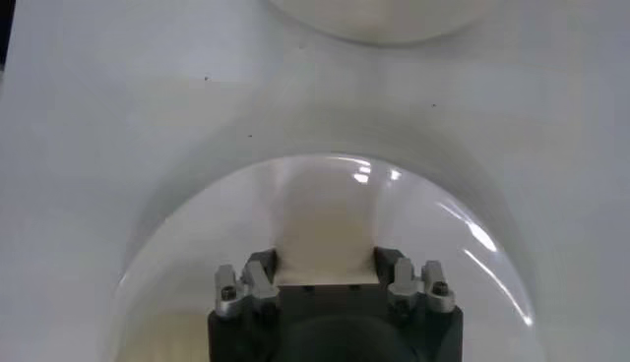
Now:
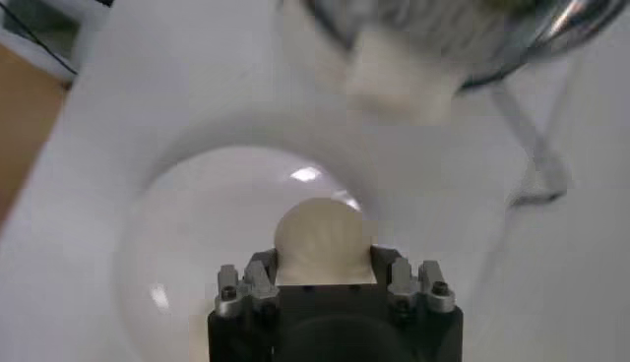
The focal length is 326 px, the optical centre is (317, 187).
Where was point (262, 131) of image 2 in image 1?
[268, 138]
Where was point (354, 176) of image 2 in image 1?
[433, 155]
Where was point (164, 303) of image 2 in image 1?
out of view
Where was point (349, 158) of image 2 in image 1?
[415, 131]
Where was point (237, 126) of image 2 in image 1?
[230, 144]
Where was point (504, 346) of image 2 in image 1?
out of view
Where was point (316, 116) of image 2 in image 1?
[340, 87]
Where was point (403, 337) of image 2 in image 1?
on the gripper
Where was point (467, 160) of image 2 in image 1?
[602, 67]
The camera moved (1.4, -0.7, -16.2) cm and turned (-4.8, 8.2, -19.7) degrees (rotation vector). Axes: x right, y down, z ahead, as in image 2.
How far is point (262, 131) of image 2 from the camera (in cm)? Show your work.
Same point in image 1: (268, 138)
Lens distortion: small
With the camera's turn undone = (268, 138) rotated by (4.8, -8.2, 19.7) degrees = (244, 86)
Disparity in y = 86 − 131 = -45 px
Pixels from centre = 86 − 187 = -101 px
Depth = (focal length × move down − pixels from centre × move ahead) ÷ disparity = (326 × (-0.7) − (-101) × (-16.2)) ÷ (-45) = (-228.2 − 1636.2) ÷ (-45) = -1864.4 ÷ (-45) = 41.4 cm
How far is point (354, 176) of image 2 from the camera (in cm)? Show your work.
Same point in image 1: (433, 155)
Lens distortion: small
With the camera's turn undone = (433, 155) rotated by (4.8, -8.2, 19.7) degrees = (392, 162)
Disparity in x = 392 − 354 = 38 px
Pixels from centre = 392 − 317 = 75 px
Depth = (focal length × move right − pixels from centre × move ahead) ÷ disparity = (326 × 1.4 − 75 × (-16.2)) ÷ 38 = (456.4 − (-1215)) ÷ 38 = 1671.4 ÷ 38 = 44.0 cm
